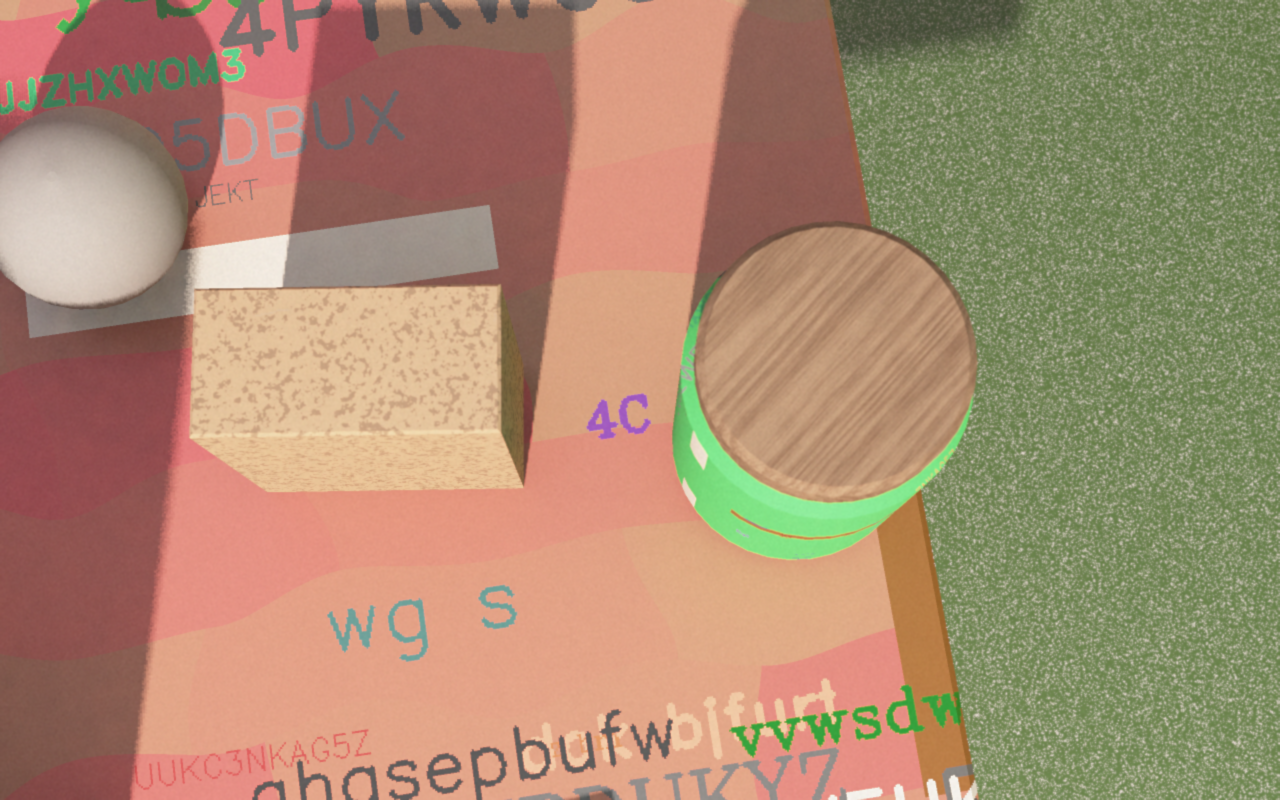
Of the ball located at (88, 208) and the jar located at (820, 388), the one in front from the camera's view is the jar.
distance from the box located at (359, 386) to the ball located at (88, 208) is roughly 0.105 m
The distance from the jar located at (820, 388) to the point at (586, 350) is 0.135 m.
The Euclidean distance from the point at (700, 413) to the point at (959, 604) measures 0.894 m.
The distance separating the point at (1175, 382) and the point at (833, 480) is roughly 0.973 m.
